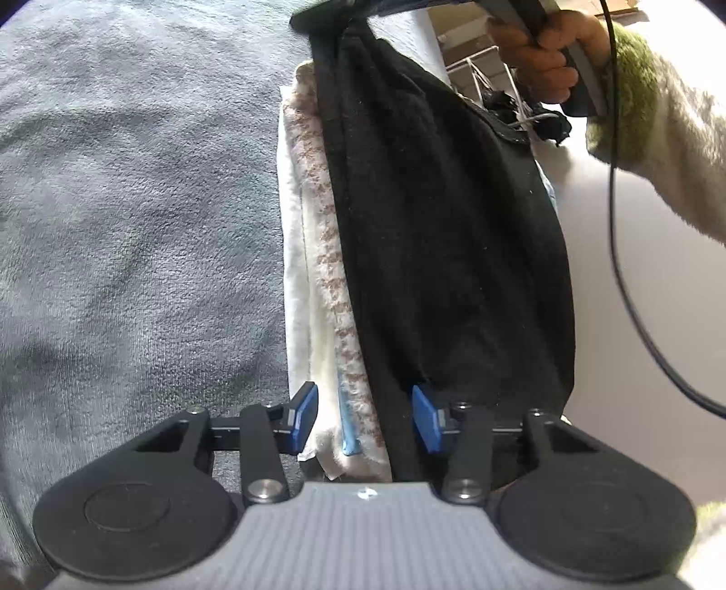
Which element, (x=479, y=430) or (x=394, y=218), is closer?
(x=479, y=430)

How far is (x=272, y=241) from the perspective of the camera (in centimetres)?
24.6

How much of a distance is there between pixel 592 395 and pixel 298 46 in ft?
4.97

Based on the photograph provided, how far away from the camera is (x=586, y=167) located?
1.06m

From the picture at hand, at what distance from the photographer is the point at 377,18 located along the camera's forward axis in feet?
1.29

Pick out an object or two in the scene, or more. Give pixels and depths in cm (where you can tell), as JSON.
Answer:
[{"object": "wire rack", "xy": [480, 76]}, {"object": "grey blanket", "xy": [135, 204], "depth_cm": 16.8}, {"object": "black garment", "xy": [445, 253]}, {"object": "black cable", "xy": [625, 293]}]

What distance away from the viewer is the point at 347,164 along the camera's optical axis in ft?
0.54

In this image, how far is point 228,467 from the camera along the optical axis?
0.636ft

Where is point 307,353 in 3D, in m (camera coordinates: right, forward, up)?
(-0.041, 0.232, -0.032)

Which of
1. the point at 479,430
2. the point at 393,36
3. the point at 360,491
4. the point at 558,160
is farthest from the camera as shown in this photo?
the point at 558,160

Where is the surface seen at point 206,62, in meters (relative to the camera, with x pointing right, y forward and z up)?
(-0.132, 0.200, 0.202)

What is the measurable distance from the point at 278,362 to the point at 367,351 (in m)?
0.09

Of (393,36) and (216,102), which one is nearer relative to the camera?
(216,102)

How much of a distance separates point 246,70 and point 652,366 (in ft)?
4.91

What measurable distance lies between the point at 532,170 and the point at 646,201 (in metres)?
1.11

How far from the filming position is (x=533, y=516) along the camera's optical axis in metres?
0.05

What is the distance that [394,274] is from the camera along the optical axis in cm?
17.7

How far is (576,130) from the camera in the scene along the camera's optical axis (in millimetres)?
1047
